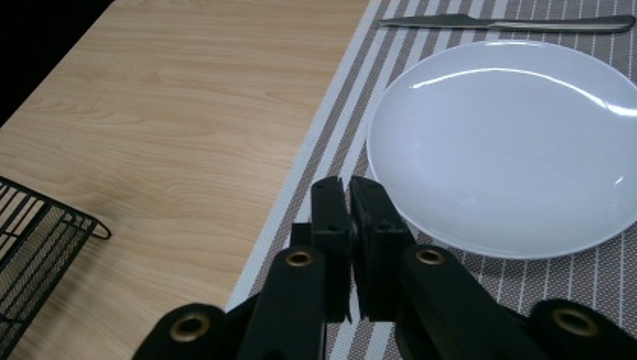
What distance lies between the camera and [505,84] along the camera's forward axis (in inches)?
11.49

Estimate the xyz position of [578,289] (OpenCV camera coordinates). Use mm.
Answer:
(167, 70, 211)

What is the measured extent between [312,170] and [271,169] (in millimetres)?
42

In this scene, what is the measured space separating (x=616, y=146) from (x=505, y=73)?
103 mm

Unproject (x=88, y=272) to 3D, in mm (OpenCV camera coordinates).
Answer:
(-226, 91, 320)

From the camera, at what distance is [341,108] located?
1.097 feet

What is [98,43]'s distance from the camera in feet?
1.76

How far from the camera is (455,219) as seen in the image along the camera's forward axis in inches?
9.70

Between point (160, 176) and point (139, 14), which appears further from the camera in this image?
point (139, 14)

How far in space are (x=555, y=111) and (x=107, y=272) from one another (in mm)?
426

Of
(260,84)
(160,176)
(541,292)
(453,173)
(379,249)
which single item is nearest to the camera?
(379,249)

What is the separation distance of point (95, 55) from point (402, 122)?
0.51 metres

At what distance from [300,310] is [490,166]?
0.25 metres

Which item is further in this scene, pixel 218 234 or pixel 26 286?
pixel 26 286

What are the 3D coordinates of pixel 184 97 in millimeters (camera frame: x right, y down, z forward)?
(-166, -102, 409)

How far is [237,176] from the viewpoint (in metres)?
0.33

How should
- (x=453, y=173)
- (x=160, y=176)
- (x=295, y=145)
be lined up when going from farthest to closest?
(x=160, y=176), (x=295, y=145), (x=453, y=173)

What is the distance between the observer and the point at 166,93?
423mm

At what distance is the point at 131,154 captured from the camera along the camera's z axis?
386mm

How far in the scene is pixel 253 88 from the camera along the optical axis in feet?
1.26

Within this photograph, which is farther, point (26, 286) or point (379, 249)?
point (26, 286)

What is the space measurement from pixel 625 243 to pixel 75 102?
2.054 feet

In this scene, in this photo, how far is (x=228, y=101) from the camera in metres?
0.38
